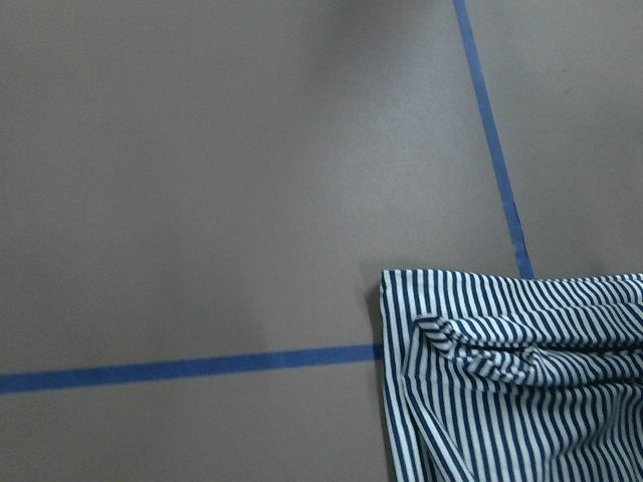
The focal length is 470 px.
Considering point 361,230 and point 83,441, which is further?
point 361,230

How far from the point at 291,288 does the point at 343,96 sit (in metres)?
0.14

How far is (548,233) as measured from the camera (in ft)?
1.05

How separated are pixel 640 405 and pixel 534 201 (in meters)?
0.14

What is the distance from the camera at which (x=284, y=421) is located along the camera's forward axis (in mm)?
256

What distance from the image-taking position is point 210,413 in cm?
25.1

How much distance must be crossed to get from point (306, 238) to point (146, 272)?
3.80 inches

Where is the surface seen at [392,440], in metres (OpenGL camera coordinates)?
(0.039, -0.109, -0.260)

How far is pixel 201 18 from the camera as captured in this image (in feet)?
1.09

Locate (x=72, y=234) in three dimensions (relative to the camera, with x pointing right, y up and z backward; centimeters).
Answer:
(-14.4, 0.5, -27.0)

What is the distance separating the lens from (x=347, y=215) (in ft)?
0.98

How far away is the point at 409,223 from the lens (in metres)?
0.30

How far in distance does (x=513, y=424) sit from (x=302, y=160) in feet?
0.67

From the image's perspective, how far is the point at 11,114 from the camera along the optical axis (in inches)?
11.31

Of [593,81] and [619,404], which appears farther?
[593,81]

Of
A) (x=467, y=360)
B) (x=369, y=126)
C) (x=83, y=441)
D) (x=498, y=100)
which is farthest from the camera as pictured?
(x=498, y=100)

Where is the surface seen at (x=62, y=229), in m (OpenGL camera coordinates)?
(-0.150, 0.008, -0.270)

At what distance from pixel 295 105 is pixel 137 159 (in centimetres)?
10.9

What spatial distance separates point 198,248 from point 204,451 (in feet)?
0.37

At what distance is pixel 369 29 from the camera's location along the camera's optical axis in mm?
349

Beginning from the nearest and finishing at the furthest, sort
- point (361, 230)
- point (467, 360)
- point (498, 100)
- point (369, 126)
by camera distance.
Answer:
point (467, 360) < point (361, 230) < point (369, 126) < point (498, 100)

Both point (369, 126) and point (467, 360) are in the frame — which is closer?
point (467, 360)

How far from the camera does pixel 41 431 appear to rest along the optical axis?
0.24 m
